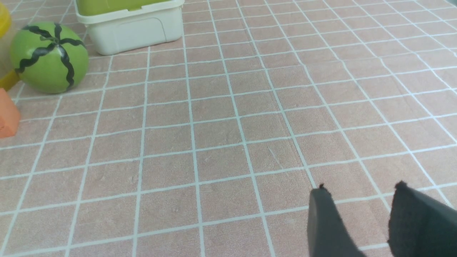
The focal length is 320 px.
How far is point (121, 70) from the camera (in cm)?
42.4
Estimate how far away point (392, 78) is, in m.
0.36
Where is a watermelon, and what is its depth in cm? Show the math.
Position in the image: (49, 57)
Endpoints: (19, 76), (79, 37)
Size in the image = sqrt((79 - 19)^2 + (76 - 37)^2) = 72 px
Physical size: about 7.8 cm
Distance from the camera = focal length * physical size / size in the image = 320 * 7.8 / 72 = 34.7 cm
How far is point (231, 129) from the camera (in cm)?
31.8
